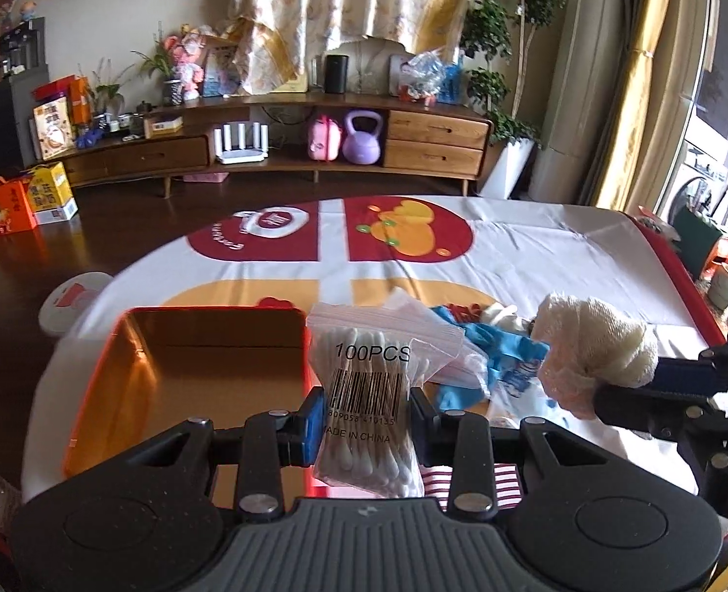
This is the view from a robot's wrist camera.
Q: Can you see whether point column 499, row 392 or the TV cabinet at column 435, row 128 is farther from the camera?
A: TV cabinet at column 435, row 128
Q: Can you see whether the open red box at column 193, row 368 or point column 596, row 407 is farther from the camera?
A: open red box at column 193, row 368
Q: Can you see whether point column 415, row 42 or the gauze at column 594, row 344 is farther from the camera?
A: point column 415, row 42
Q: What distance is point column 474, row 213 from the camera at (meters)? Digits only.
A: 0.647
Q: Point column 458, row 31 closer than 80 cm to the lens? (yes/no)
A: No.
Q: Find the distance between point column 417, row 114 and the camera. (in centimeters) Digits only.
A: 154.0
